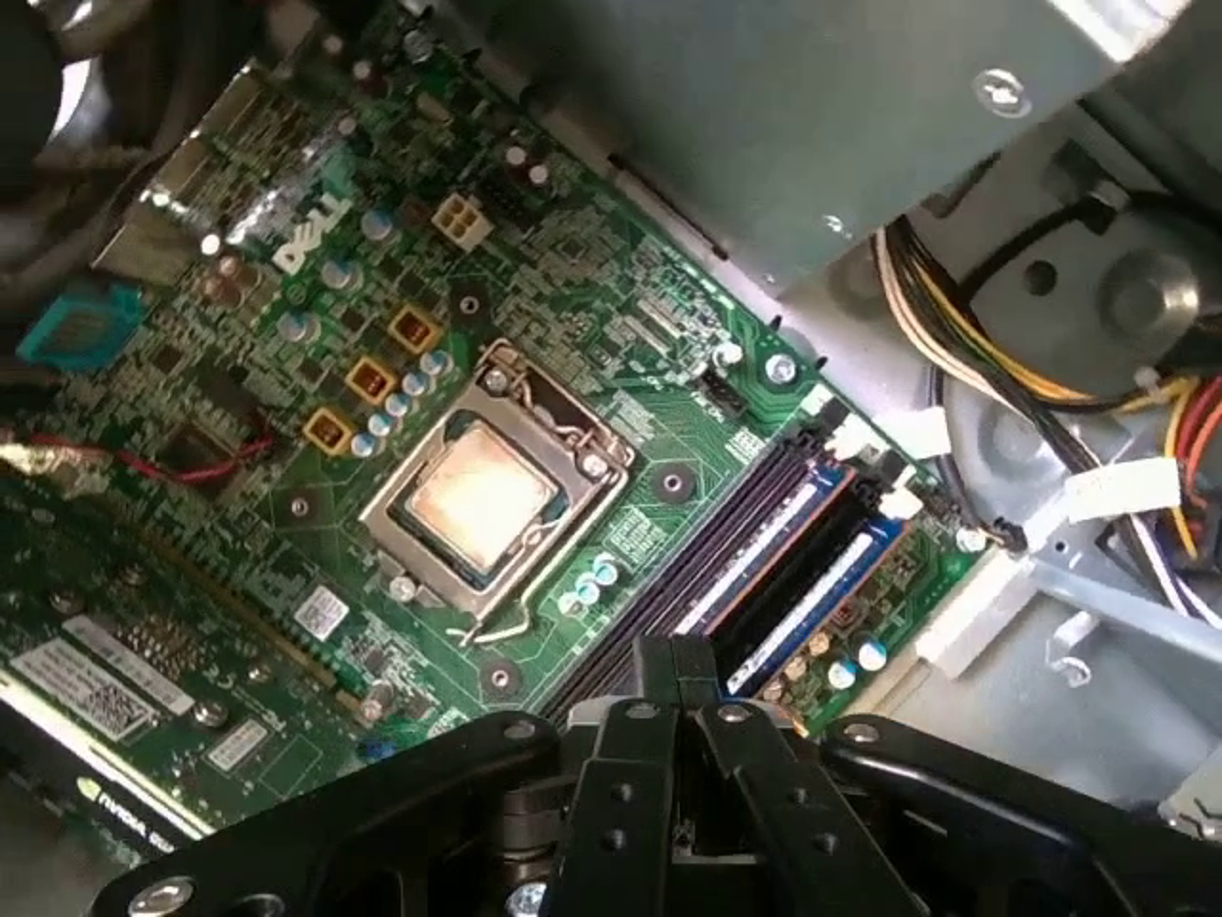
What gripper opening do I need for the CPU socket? Roughly 6.7cm
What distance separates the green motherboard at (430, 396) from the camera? Roughly 20.8cm
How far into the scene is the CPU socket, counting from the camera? Roughly 20.7cm
